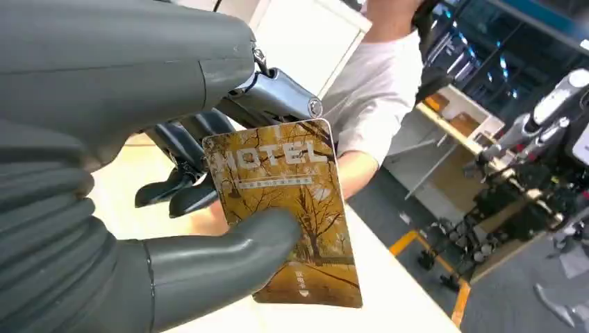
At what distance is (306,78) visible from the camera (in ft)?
1.625

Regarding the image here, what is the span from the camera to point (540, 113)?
154.0 cm
